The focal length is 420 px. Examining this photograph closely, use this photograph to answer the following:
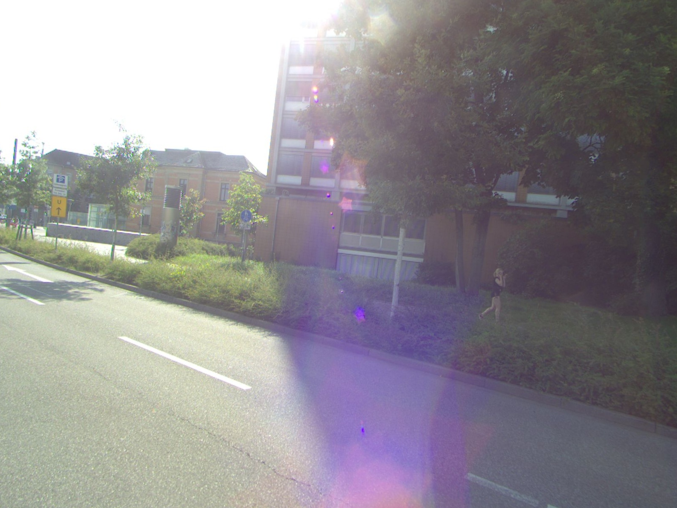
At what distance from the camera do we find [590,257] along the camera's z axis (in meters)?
23.8

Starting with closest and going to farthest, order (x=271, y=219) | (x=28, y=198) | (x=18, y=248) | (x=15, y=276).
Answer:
(x=15, y=276), (x=18, y=248), (x=28, y=198), (x=271, y=219)

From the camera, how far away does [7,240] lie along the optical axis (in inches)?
888

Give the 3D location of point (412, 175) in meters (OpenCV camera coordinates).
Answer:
(1.39, -1.42, 7.90)

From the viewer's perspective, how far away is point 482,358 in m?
6.30

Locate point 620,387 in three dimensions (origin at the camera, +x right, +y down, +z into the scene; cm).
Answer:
(365, 166, 537)

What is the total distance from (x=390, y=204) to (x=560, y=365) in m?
3.98

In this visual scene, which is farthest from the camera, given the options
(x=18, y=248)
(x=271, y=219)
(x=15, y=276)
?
(x=271, y=219)

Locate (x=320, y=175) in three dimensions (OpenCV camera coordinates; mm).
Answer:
(-1856, -7520, 42129)

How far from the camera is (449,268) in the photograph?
85.5 feet

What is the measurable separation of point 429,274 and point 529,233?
230 inches

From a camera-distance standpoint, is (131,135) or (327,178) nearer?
(131,135)

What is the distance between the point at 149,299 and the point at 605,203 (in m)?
11.6

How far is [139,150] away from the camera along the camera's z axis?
1490 centimetres

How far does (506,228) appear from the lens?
2535cm

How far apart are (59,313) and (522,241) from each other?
23.0 meters

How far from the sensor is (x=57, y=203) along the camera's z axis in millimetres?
18872

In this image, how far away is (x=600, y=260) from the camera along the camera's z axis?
75.6 ft

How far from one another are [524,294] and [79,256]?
780 inches

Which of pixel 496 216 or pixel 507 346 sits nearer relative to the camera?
pixel 507 346

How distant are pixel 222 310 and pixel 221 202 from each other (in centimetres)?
5030

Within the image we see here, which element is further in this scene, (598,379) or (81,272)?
(81,272)

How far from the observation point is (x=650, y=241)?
15.2 m
